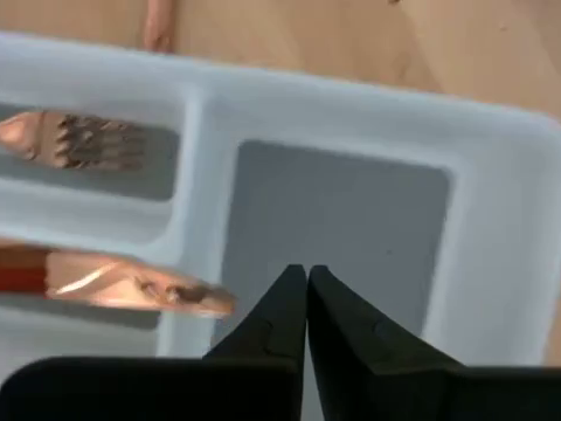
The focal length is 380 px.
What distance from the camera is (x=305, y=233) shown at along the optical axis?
16.7cm

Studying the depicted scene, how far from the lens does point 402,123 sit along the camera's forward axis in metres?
0.138

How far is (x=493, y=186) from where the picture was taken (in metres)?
0.150

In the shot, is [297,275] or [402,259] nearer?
[297,275]

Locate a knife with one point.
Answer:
[69, 281]

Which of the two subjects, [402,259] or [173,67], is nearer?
[173,67]

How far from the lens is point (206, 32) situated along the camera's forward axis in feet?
0.527

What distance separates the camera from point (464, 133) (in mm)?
144

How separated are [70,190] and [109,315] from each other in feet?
0.190

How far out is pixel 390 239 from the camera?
0.168 m

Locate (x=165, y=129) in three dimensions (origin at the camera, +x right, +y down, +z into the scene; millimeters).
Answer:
(-49, -34, 159)

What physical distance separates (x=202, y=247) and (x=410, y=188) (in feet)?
0.305

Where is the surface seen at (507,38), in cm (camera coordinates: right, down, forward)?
(9.7, -7.3, 16.3)

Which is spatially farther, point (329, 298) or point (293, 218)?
point (293, 218)

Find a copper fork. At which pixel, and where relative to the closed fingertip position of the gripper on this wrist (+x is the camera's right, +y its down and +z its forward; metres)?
(69, 138), offset (-0.095, -0.049, 0.045)

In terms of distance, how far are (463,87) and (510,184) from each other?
1.95 inches

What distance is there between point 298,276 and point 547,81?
0.491 feet

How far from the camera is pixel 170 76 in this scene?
119mm

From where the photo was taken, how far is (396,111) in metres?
0.128
